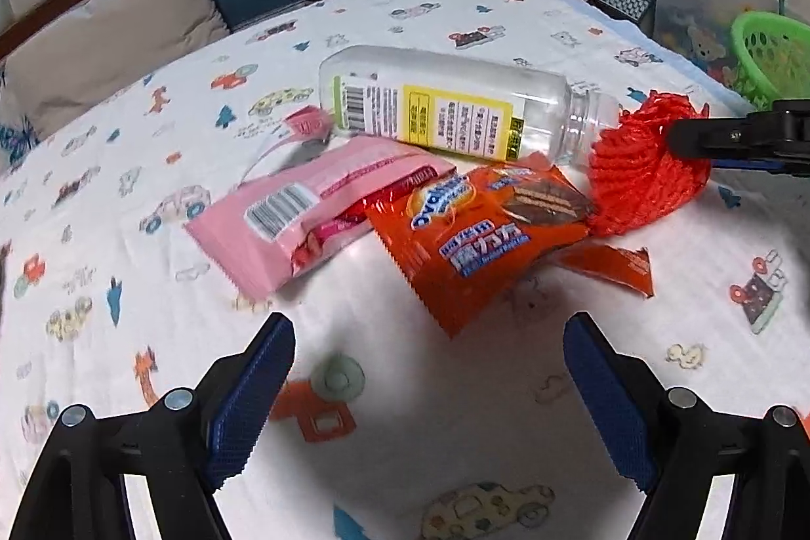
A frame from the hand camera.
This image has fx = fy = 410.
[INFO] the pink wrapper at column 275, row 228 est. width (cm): 4.5
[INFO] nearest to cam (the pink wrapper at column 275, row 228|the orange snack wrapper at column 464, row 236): orange snack wrapper
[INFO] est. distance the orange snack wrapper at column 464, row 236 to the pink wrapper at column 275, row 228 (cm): 8.1
